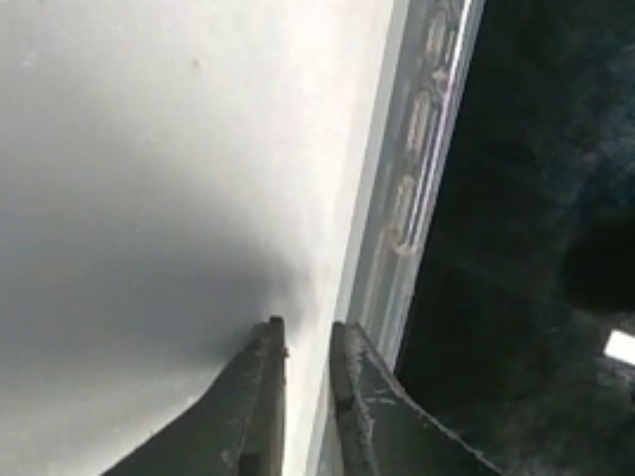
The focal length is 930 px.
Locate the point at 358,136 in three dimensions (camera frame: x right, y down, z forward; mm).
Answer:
(6, -16, 143)

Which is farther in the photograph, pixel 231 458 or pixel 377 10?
pixel 377 10

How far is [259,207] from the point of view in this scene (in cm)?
13.5

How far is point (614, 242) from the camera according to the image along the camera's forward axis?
0.524 feet

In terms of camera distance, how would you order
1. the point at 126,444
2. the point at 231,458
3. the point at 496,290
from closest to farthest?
the point at 231,458 → the point at 126,444 → the point at 496,290

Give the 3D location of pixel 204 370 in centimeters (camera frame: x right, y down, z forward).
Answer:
(-1.7, 2.1, 14.4)

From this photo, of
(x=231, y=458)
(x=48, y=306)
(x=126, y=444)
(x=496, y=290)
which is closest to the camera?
(x=231, y=458)

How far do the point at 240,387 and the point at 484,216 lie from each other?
0.193ft

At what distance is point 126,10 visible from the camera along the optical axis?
0.106 meters

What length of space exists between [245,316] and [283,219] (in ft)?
0.055

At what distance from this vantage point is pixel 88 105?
108 mm

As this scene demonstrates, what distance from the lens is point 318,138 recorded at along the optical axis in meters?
0.137

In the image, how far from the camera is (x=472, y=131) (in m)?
0.143

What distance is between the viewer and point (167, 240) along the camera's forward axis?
126mm

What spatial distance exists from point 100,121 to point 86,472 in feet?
0.182

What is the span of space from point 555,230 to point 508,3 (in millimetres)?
42

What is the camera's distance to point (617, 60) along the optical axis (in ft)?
0.468

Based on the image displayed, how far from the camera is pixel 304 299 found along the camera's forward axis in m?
0.152

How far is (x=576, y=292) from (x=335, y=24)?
68mm

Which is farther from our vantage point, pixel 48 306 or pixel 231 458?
pixel 48 306

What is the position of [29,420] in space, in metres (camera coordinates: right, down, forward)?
(-0.039, 0.024, 0.124)

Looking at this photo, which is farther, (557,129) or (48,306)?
(557,129)
